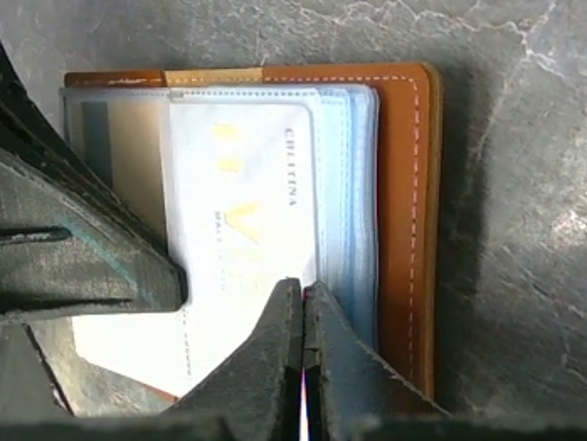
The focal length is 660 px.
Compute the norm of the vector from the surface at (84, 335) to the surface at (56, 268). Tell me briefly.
Roughly 5.3 cm in a straight line.
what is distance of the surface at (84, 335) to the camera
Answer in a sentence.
I'd estimate 23.3 cm.
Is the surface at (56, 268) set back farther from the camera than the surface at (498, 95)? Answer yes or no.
yes
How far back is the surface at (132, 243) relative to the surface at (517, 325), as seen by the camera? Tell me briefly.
About 6.1 cm.
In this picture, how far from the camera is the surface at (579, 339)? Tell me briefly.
Roughly 11.2 cm.
